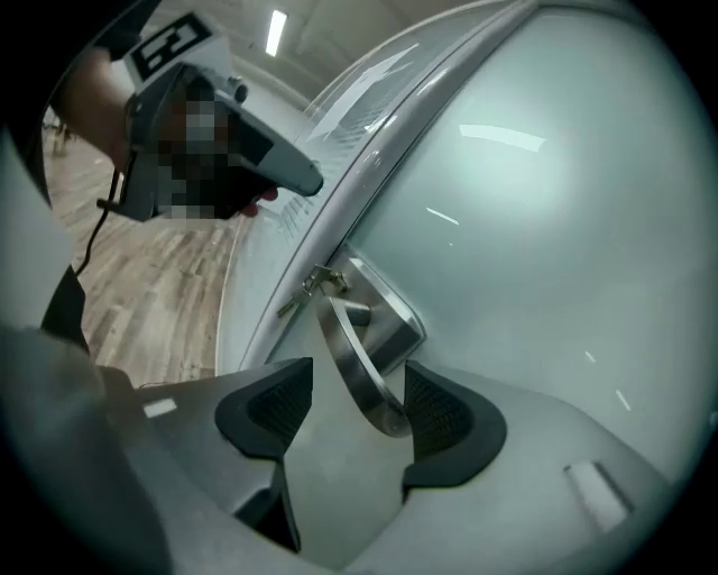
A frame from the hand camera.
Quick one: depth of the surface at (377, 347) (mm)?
136 millimetres
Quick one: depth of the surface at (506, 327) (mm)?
93 millimetres
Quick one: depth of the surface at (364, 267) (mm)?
182 millimetres
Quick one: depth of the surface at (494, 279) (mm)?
107 millimetres
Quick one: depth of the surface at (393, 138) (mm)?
174 millimetres
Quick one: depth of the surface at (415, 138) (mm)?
177 millimetres
